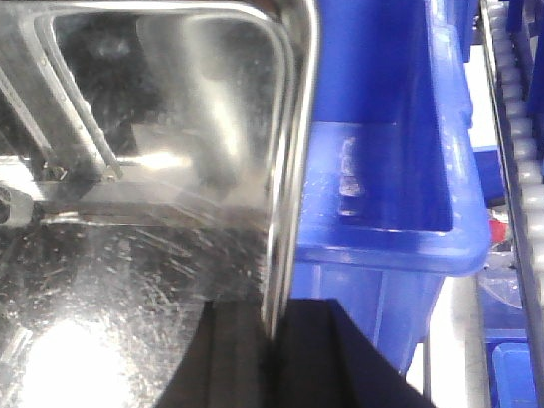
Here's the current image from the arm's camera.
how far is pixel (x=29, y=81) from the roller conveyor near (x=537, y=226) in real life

42.8 centimetres

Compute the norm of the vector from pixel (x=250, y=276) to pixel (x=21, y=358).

9.8 centimetres

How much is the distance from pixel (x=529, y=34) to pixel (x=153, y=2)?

57.0 centimetres

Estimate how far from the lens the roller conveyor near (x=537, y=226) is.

45.4 centimetres

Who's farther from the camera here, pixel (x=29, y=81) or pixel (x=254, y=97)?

pixel (x=29, y=81)

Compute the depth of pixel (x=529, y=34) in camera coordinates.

59.6 centimetres

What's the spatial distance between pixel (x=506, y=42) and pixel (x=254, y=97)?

62.0 centimetres

